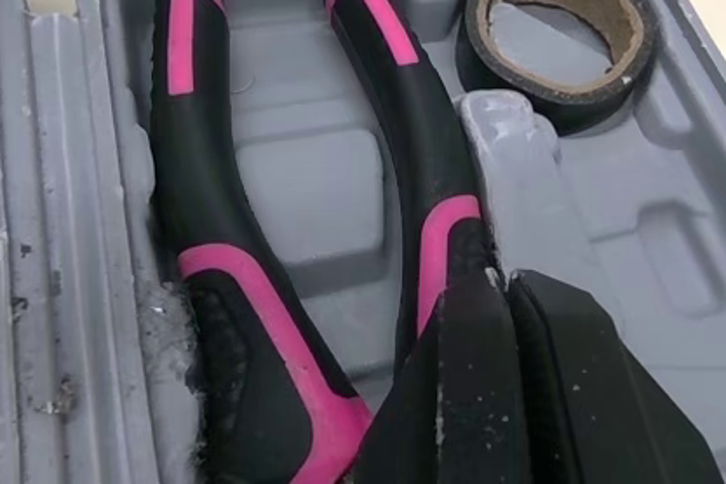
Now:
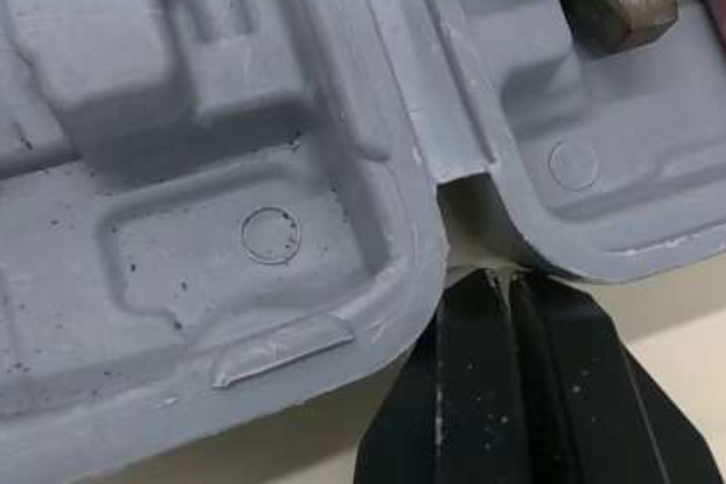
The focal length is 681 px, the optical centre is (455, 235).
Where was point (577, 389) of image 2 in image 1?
on the gripper
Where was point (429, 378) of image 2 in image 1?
on the gripper
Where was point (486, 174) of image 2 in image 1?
out of view
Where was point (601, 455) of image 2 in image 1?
on the gripper
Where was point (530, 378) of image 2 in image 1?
on the gripper
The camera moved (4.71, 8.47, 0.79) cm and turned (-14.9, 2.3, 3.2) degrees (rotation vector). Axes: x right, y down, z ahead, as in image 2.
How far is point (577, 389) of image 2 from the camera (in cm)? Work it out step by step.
In image 1: it moves with the camera, so can't triangulate
Depth ≈ 6.8 cm
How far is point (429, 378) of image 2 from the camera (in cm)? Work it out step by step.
In image 1: it moves with the camera, so can't triangulate
Depth ≈ 7.3 cm
